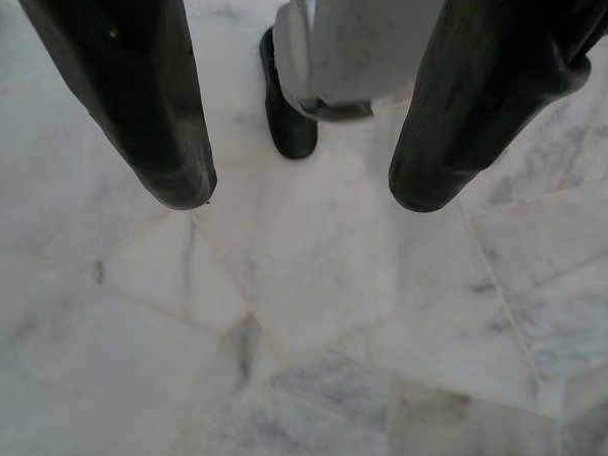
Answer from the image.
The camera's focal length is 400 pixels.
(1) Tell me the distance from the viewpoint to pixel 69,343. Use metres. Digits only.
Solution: 0.580
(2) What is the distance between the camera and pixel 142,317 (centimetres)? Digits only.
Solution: 59.3
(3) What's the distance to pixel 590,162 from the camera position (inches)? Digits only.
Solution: 26.8
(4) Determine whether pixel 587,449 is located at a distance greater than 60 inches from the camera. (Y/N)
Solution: N.
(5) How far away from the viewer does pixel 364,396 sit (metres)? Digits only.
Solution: 0.649
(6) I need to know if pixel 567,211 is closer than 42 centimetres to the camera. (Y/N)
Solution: N.
